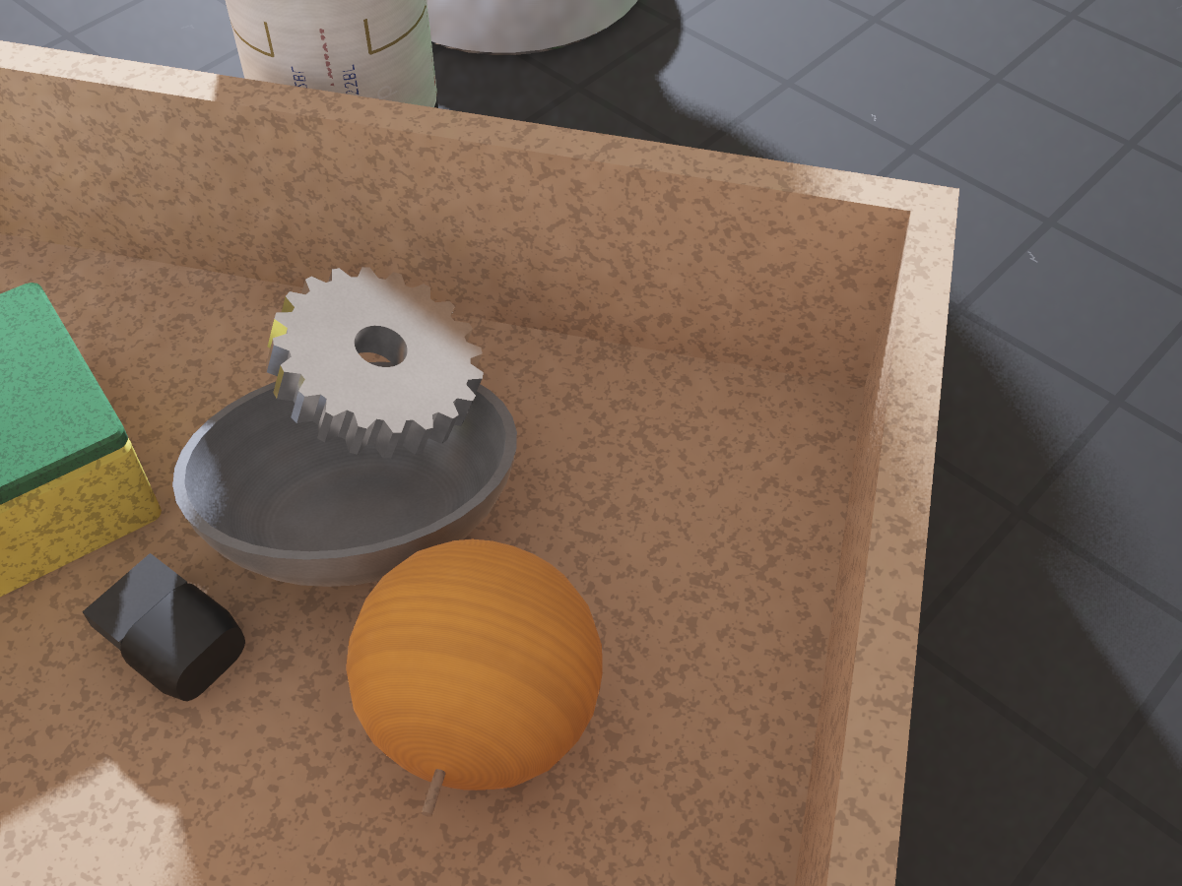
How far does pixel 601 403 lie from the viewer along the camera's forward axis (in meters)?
0.392

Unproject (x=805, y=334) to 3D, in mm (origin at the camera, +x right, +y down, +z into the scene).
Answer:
(64, -33, 384)

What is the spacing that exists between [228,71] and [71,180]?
0.365ft

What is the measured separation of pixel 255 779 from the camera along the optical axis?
0.318 meters

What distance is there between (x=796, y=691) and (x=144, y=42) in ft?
1.199

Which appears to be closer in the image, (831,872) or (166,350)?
(831,872)

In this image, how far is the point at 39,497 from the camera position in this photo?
1.087 ft

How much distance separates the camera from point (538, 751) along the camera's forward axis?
285 mm

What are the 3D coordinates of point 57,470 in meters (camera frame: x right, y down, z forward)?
(-0.136, 0.007, 0.328)

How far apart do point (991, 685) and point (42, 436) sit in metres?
0.256

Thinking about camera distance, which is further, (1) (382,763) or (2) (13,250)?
(2) (13,250)

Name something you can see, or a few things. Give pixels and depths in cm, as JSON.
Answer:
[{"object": "plug", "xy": [167, 629], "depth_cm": 32.4}]

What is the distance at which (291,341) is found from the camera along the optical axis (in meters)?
0.338

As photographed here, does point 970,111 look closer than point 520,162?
No

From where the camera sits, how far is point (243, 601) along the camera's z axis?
1.145ft

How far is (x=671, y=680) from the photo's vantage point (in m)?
0.335

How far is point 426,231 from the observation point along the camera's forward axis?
388 mm

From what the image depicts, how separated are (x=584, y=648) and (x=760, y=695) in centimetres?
6.5
